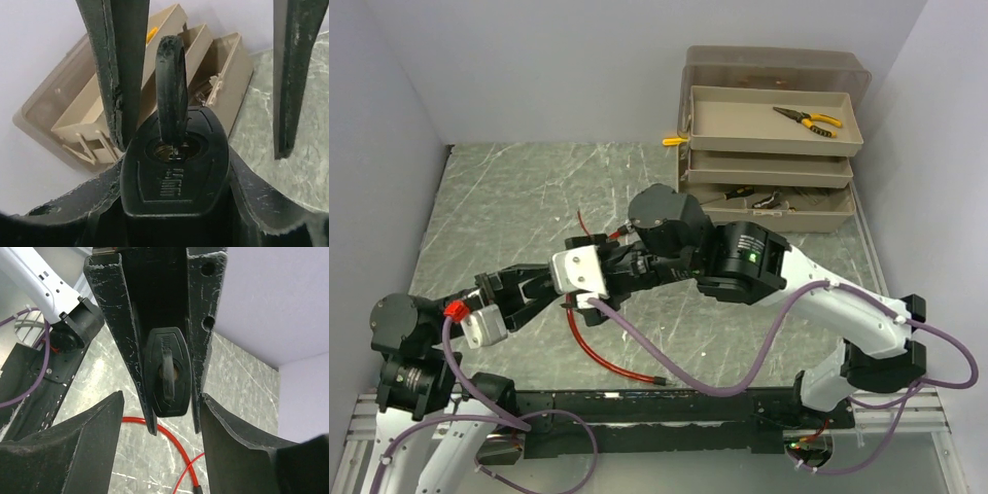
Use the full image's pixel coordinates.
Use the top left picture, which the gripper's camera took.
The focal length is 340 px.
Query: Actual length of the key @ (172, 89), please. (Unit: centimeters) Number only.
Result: 3.1
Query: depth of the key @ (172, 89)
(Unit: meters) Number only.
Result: 0.087
